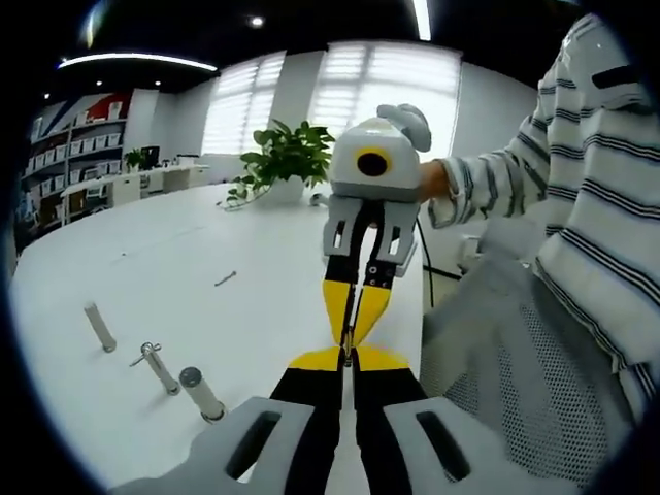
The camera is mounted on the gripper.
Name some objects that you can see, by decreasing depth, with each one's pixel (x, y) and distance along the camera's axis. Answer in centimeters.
- white window blind: [242, 97], 262.7 cm
- white window blind: [355, 78], 199.8 cm
- green potted plant: [289, 161], 75.9 cm

